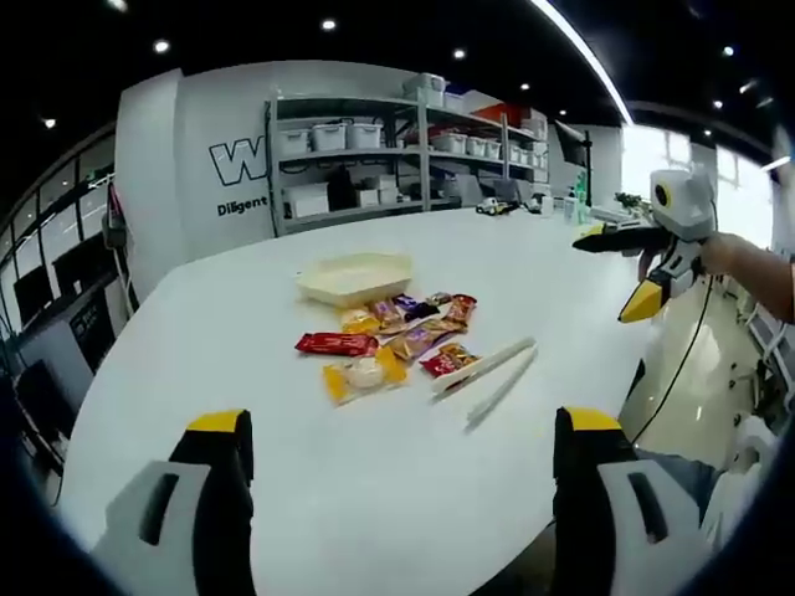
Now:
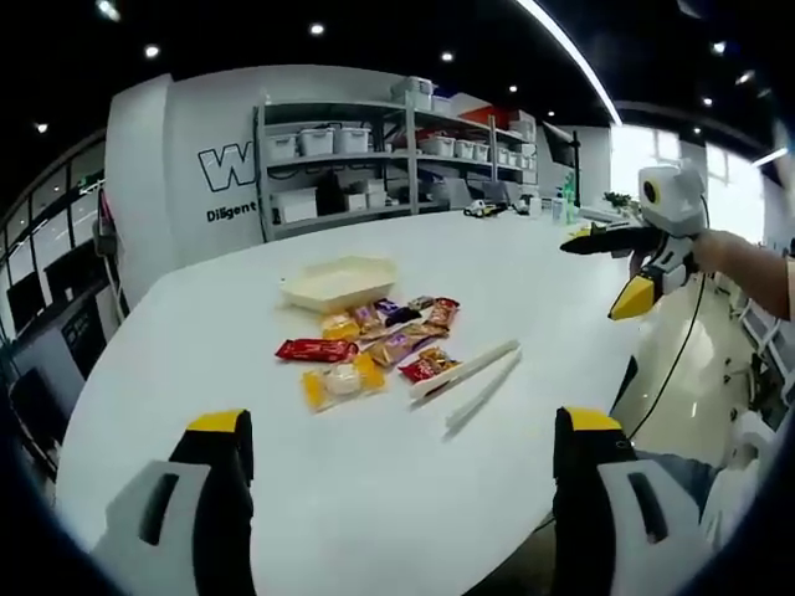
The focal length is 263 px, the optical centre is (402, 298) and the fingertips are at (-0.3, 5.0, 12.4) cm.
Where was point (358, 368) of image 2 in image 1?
[380, 361]
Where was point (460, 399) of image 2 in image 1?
[478, 395]
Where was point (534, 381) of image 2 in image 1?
[547, 380]
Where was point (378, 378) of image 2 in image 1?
[400, 371]
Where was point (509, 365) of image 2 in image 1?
[526, 362]
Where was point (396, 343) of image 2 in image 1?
[417, 337]
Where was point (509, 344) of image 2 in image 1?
[526, 341]
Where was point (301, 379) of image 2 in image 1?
[321, 372]
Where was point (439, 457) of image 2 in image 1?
[453, 455]
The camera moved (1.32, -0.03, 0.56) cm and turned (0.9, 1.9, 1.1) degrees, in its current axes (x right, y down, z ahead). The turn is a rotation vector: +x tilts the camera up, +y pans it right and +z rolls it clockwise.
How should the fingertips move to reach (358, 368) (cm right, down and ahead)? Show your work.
In image 1: (380, 361)
Lens distortion: too large to triangulate
Depth by eye ≈ 24.8 cm
Right of the camera ≈ -4.3 cm
Down from the camera ≈ 6.8 cm
Offset = (right, down, depth) - fingertips = (-4.3, 6.8, 24.8) - (-0.3, 5.0, 12.4) = (-4.0, 1.8, 12.4) cm
Between the fingers? no
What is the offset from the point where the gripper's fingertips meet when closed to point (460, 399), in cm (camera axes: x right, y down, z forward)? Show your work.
In image 1: (478, 395)
Lens distortion: too large to triangulate
Depth by eye ≈ 22.5 cm
Right of the camera ≈ 5.3 cm
Down from the camera ≈ 9.3 cm
Offset = (right, down, depth) - fingertips = (5.3, 9.3, 22.5) - (-0.3, 5.0, 12.4) = (5.6, 4.3, 10.1) cm
Between the fingers? no
